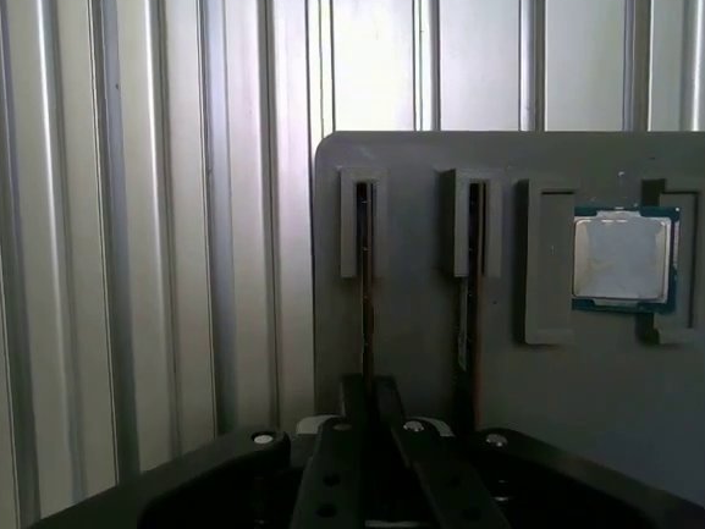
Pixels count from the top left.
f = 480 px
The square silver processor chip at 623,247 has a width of 1.2 inches.
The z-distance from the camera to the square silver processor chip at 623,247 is 6.5 inches.
